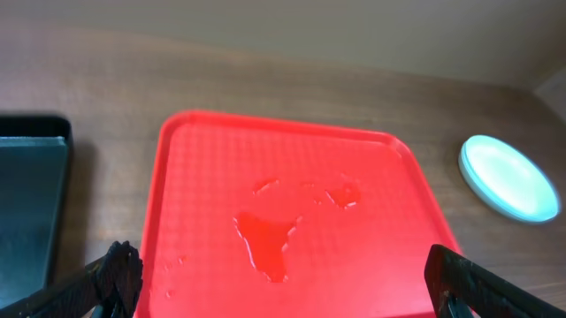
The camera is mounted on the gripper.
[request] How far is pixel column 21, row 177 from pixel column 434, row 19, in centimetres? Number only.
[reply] 74.4
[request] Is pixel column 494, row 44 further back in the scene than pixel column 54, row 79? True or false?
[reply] True.
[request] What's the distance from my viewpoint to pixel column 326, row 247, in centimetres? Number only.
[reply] 35.8
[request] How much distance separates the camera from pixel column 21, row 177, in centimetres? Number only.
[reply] 30.6
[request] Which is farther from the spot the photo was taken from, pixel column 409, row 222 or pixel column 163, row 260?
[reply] pixel column 409, row 222
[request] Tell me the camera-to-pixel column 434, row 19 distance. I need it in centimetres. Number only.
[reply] 60.4
